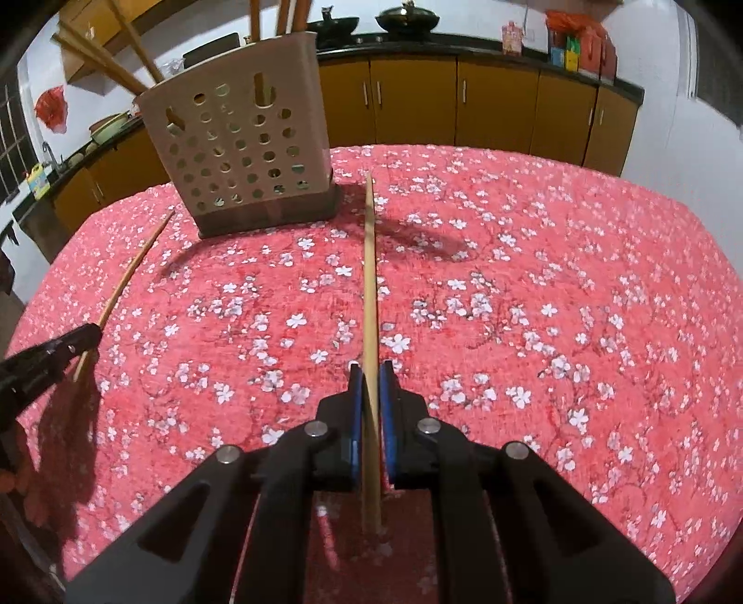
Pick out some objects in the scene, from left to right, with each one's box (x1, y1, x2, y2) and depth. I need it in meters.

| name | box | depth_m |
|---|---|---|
| beige plastic utensil holder | [137, 32, 339, 237] | 0.152 |
| brown wooden cabinet | [319, 59, 376, 147] | 0.961 |
| brown wooden cabinet | [371, 57, 456, 145] | 1.008 |
| brown wooden cabinet | [456, 59, 539, 153] | 0.987 |
| brown wooden cabinet | [529, 72, 597, 165] | 0.935 |

